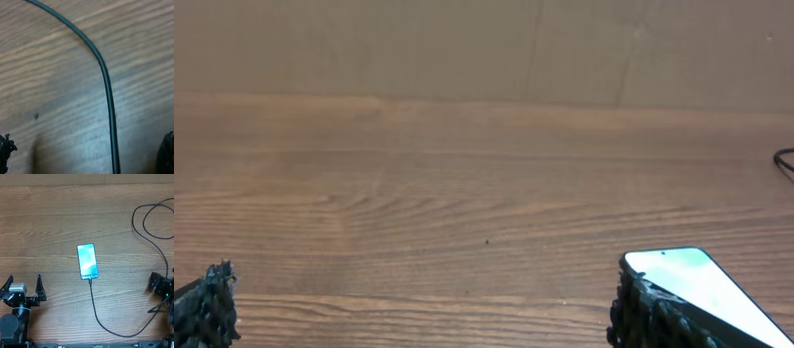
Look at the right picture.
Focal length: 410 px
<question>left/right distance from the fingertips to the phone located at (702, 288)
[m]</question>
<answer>0.209 meters right, more or less.</answer>
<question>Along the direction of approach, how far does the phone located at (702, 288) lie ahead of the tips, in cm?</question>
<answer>Estimated 15.8 centimeters.</answer>
